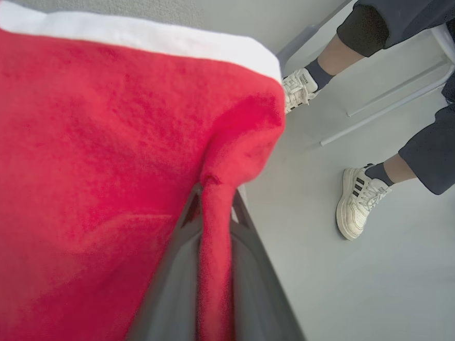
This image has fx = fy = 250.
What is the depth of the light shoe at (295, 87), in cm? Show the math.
Actual size: about 9.5 cm
Opposite edges: (290, 74), (303, 103)
Size in the image = sqrt((303 - 290)^2 + (103 - 74)^2) = 32 px
Distance from the camera = focal length * actual size / size in the image = 250 * 9.5 / 32 = 74.2 cm
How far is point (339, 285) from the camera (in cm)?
86.7
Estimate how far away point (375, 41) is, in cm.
54.7
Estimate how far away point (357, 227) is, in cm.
91.3
